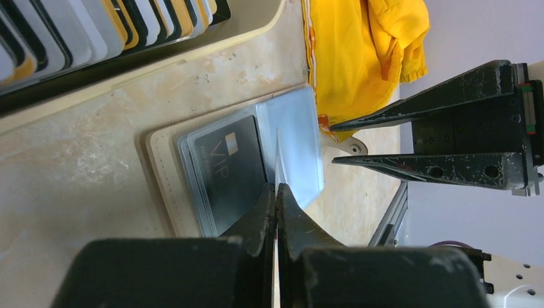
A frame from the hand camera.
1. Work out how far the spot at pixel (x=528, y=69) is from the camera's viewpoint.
16.7 cm.
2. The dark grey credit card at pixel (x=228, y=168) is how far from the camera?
14.9 cm.
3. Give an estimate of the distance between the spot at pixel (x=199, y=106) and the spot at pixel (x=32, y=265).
9.2 cm.
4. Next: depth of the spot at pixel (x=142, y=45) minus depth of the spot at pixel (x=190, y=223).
-4.8 cm.
